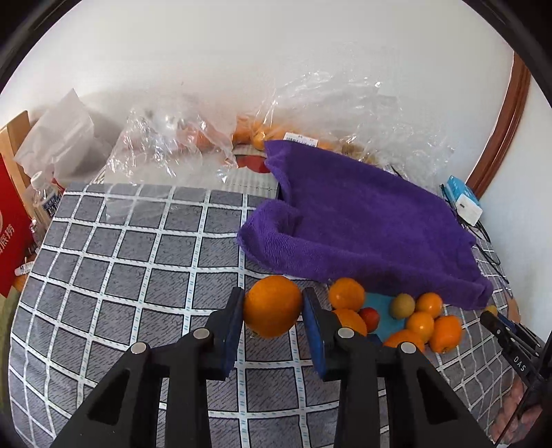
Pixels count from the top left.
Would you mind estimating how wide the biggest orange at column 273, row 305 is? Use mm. 30 mm
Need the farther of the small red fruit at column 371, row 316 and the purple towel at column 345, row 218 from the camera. The purple towel
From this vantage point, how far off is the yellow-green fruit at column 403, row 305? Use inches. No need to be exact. 7 in
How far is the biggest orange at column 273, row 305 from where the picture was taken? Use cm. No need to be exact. 10 cm
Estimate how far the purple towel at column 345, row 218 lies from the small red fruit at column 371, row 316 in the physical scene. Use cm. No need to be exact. 13 cm
